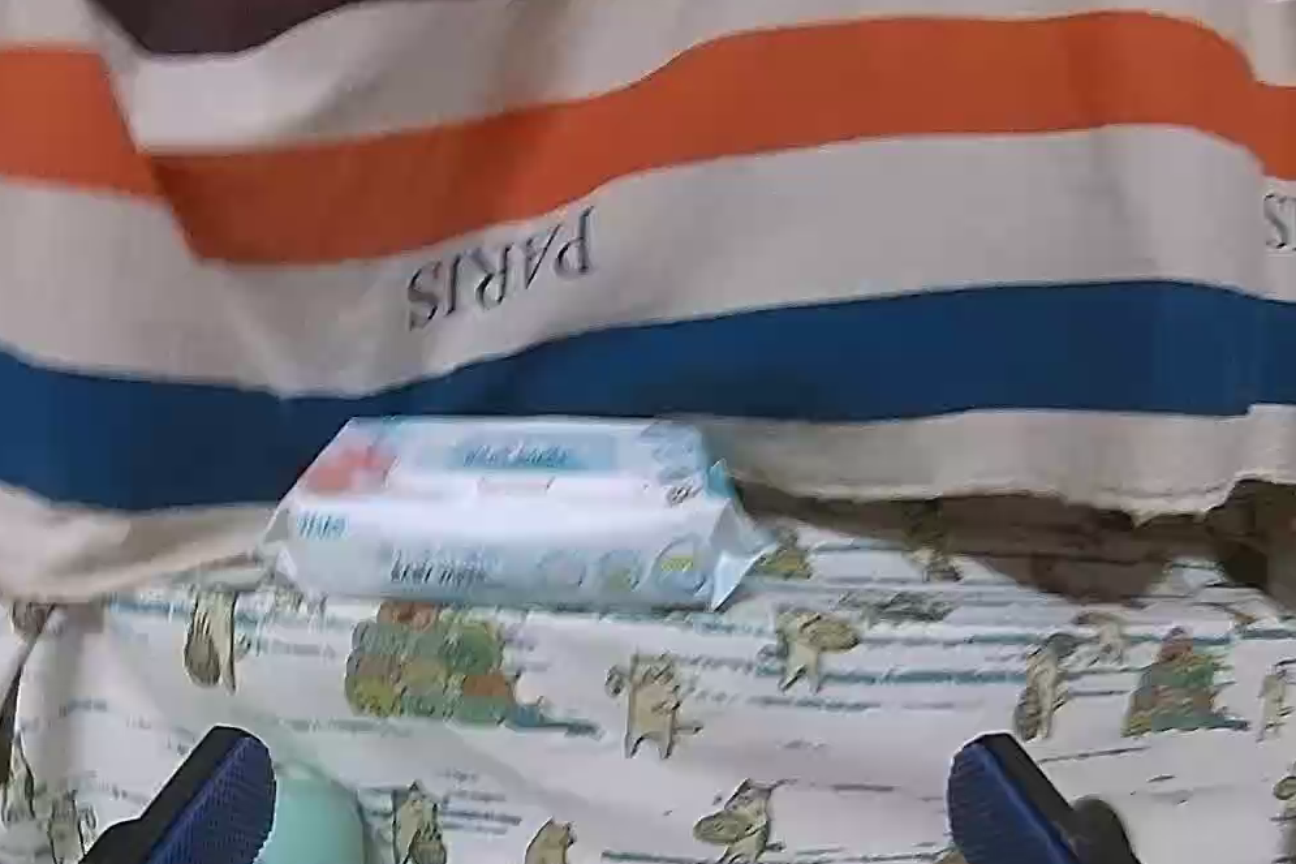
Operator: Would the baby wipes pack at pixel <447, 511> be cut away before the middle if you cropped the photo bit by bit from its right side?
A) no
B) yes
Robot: A) no
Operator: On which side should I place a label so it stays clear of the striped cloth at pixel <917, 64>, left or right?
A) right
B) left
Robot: B) left
